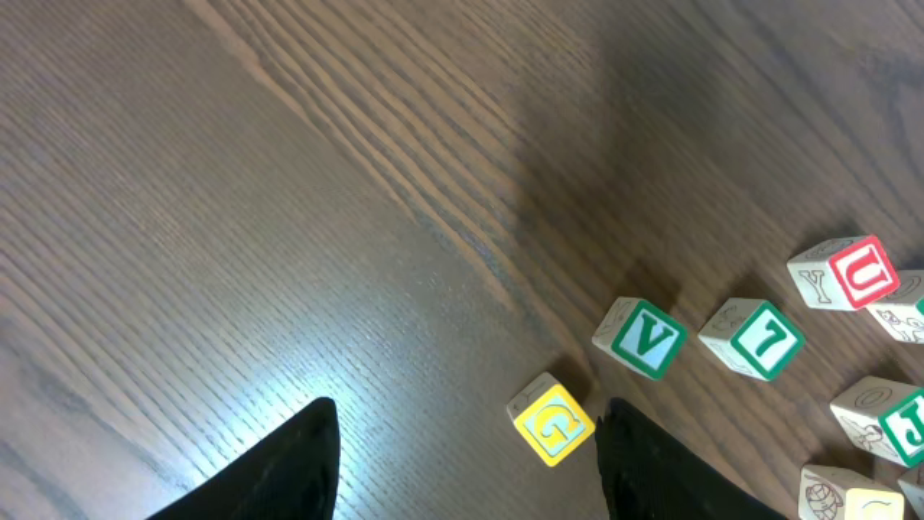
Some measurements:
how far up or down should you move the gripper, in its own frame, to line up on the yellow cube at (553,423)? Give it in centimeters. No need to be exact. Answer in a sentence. In the tool frame, the vertical correction needed to align with the yellow cube at (553,423) is 10 cm down.
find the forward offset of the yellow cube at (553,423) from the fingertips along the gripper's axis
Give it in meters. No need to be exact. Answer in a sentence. The yellow cube at (553,423) lies ahead of the gripper tips, along the gripper axis, by 0.10 m.
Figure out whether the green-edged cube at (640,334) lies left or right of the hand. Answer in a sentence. From the hand's current position, the green-edged cube at (640,334) is to the right.
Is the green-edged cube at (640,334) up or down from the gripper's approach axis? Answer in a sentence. In gripper coordinates, pointing straight at the green-edged cube at (640,334) requires the gripper to move down.
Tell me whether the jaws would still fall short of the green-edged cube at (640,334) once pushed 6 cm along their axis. Yes.
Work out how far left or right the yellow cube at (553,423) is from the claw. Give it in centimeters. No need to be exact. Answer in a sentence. The off-center distance of the yellow cube at (553,423) from the gripper centerline is 4 cm to the right.
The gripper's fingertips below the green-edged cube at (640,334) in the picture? Yes.
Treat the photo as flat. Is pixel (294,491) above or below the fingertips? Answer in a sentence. Pixel (294,491) appears below the fingertips in the photo.
